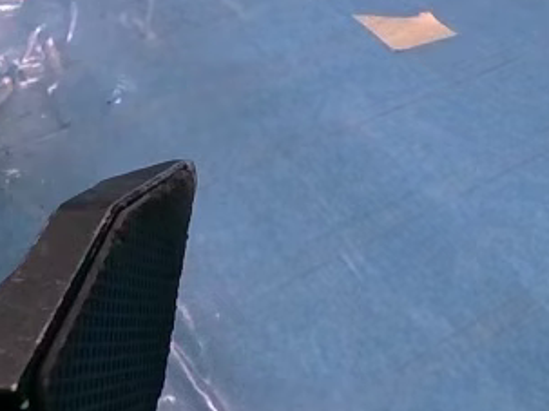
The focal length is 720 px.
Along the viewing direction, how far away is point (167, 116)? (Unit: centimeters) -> about 22.1 cm
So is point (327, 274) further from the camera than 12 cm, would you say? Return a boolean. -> true
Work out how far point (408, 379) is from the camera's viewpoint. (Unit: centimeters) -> about 15.3 cm
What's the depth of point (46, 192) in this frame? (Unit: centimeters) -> about 20.1 cm
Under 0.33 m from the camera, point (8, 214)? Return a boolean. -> true
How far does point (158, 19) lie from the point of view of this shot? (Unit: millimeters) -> about 264 mm
